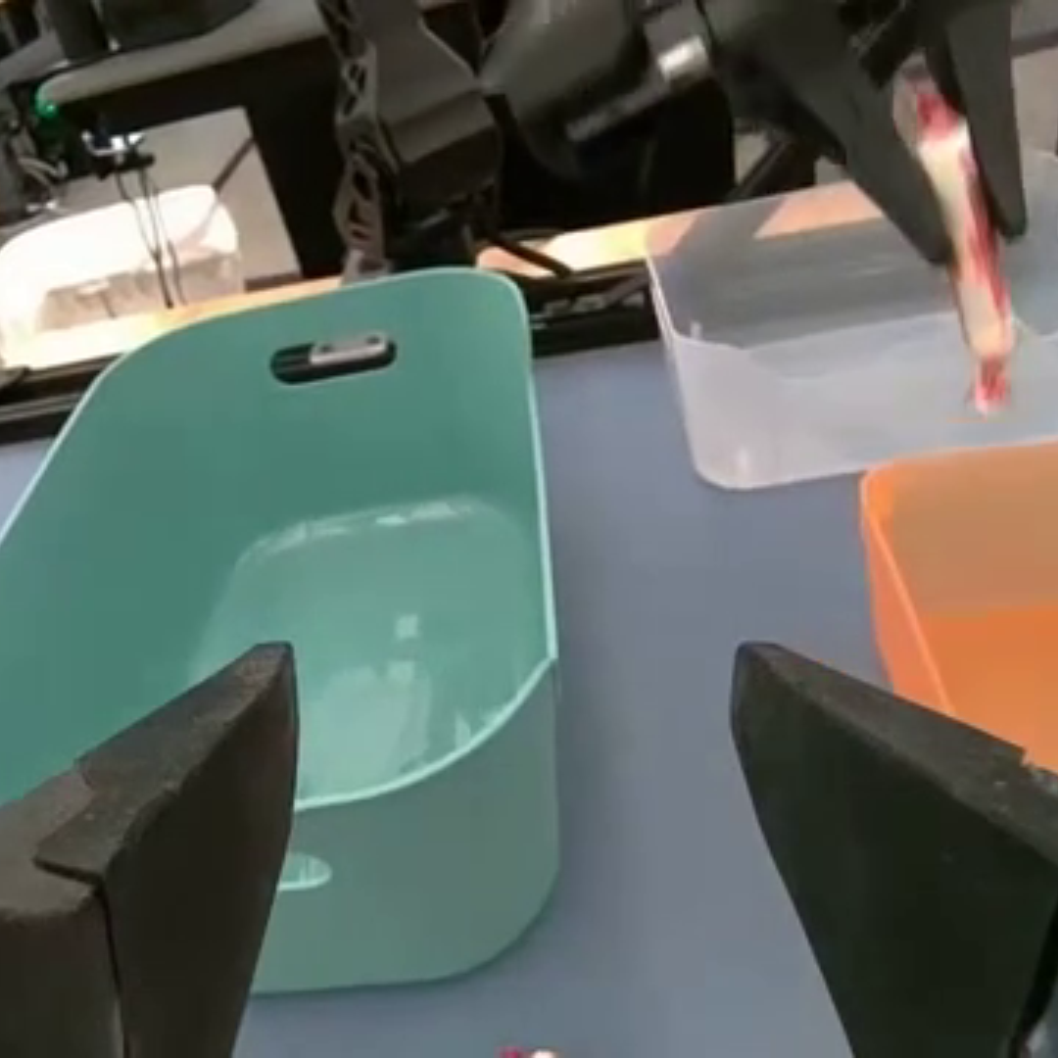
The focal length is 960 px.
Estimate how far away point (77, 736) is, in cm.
34.3
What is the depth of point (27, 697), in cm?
32.0
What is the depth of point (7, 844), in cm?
6.2
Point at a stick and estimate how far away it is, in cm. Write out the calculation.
Pixel: (965, 224)
Edges: (933, 86), (1004, 402)
Size in the image = sqrt((1004 - 933)^2 + (402 - 86)^2) = 324 px
True size: about 8.4 cm
Depth = focal length * true size / size in the image = 960 * 8.4 / 324 = 24.9 cm
